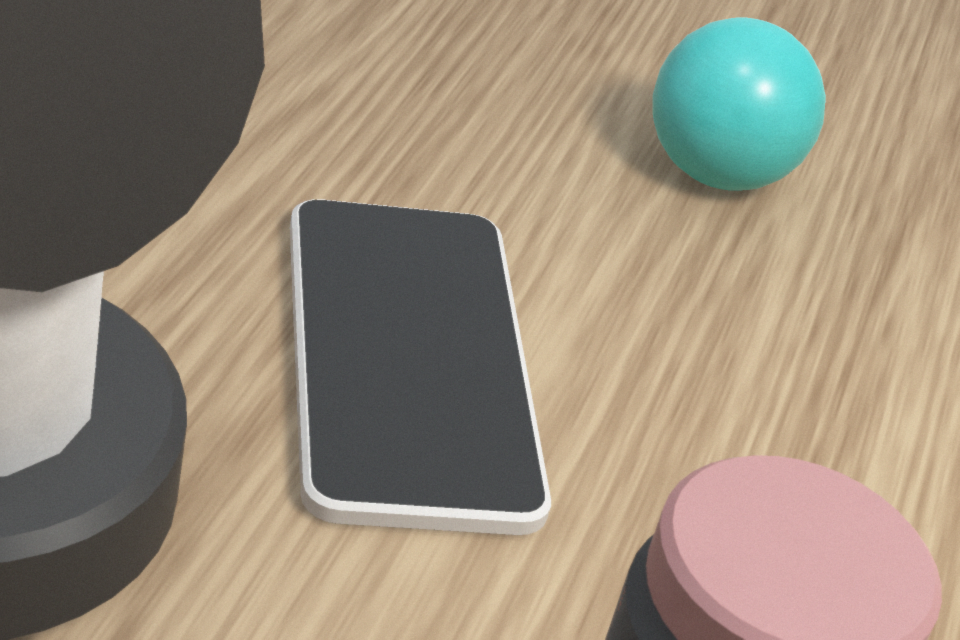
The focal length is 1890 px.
Looking at the ball seen at column 738, row 104 and the phone seen at column 411, row 372, the camera sits closer to the phone.
The estimated depth of the spot at column 666, row 30 from the camera is 76.4 centimeters.
The 3D distance between the spot at column 32, row 407 and the ball seen at column 738, row 104 comes to 28.8 centimeters.
The spot at column 746, row 195 sits 67.8 centimeters from the camera.
The image puts the spot at column 62, row 53 at a depth of 36.6 centimeters.
The range from the camera to the spot at column 32, row 407 is 44.3 centimeters.
As for the spot at column 847, row 364 and the spot at column 79, row 77, the farther away is the spot at column 847, row 364.
The distance between the lens and the spot at column 239, row 261 is 59.1 centimeters.
